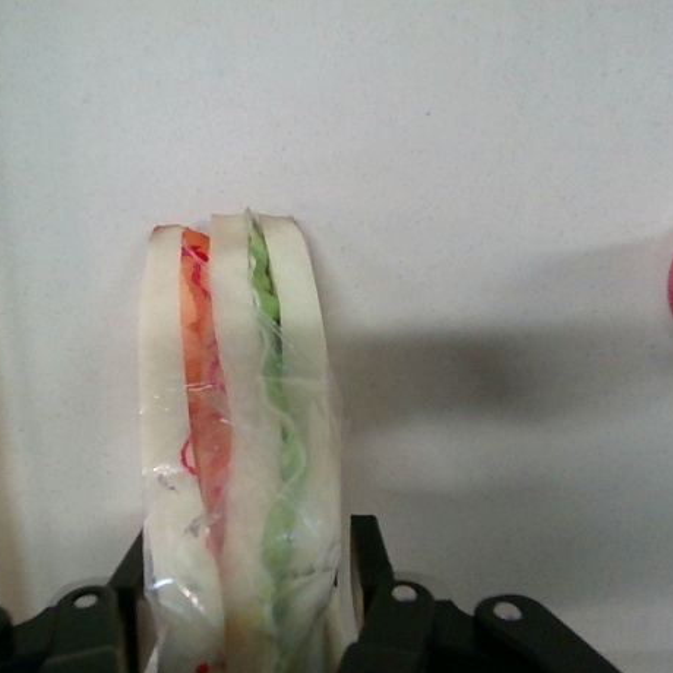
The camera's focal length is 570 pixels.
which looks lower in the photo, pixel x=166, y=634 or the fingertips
pixel x=166, y=634
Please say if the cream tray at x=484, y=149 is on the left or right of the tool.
right
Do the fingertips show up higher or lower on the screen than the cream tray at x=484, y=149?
lower
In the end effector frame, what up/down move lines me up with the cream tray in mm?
106 mm up
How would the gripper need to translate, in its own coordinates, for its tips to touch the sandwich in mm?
0 mm left, 35 mm up, 34 mm back
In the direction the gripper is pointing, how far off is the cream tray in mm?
30 mm
